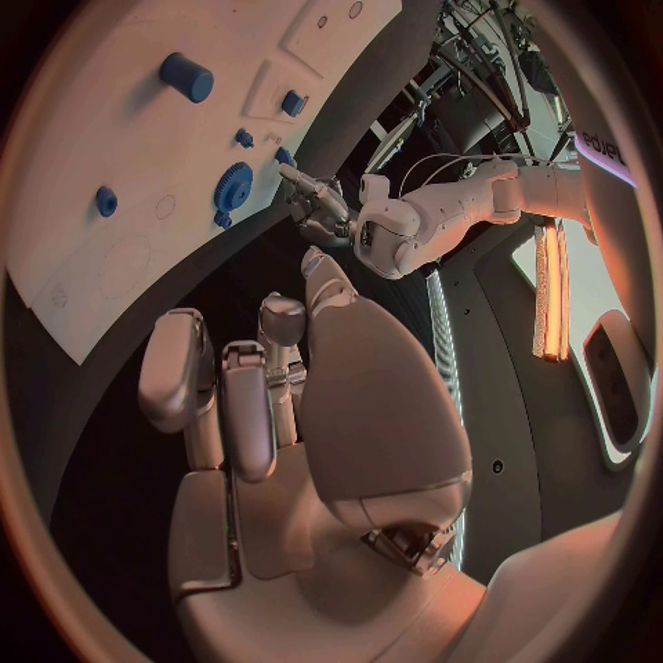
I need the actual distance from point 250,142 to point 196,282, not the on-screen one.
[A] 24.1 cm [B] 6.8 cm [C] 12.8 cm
[A] 24.1 cm
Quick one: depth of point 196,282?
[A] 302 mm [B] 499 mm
[A] 302 mm
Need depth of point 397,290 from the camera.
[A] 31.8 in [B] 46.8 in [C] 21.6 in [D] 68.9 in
[D] 68.9 in
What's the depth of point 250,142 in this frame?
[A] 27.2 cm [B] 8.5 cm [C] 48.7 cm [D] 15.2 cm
[D] 15.2 cm
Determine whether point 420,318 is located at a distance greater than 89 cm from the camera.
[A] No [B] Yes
[B] Yes
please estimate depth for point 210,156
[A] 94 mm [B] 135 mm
[B] 135 mm
